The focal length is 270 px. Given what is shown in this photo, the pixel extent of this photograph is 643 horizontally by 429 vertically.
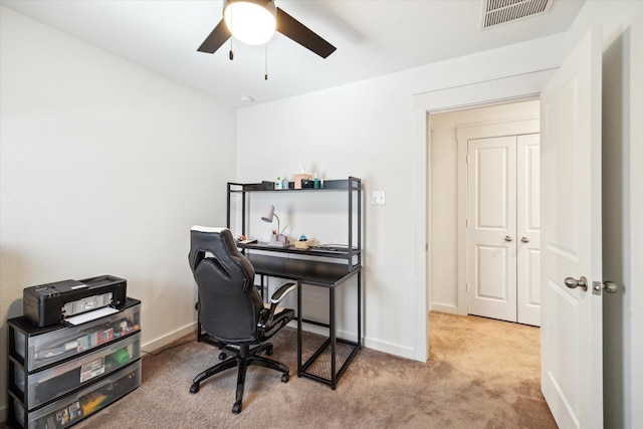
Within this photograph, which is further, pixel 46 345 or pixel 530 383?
pixel 530 383

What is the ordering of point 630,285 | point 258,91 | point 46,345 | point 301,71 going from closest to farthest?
point 630,285 → point 46,345 → point 301,71 → point 258,91

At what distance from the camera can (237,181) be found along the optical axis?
3.19 metres

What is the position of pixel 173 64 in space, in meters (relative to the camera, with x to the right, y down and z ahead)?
(-1.20, -1.21, 2.21)

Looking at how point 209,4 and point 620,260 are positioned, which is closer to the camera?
point 620,260

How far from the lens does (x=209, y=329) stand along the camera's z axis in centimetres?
183

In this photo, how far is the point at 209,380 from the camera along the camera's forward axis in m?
1.98

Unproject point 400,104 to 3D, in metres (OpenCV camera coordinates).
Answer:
(0.66, -0.92, 2.30)

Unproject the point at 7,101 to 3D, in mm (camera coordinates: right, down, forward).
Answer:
(-1826, -655, 1593)

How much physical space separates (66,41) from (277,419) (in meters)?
2.78

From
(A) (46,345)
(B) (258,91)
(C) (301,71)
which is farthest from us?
(B) (258,91)

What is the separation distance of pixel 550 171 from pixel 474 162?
5.27ft

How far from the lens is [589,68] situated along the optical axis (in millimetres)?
1178

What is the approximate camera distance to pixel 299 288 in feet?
6.38

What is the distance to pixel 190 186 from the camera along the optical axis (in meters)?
2.66

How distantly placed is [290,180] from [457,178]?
195 cm

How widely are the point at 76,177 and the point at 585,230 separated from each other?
293cm

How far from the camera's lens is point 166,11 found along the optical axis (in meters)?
1.59

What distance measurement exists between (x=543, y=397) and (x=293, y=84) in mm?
3038

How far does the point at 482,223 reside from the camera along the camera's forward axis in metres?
3.13

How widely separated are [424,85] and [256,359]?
2.48 meters

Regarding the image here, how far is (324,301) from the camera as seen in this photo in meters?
2.72
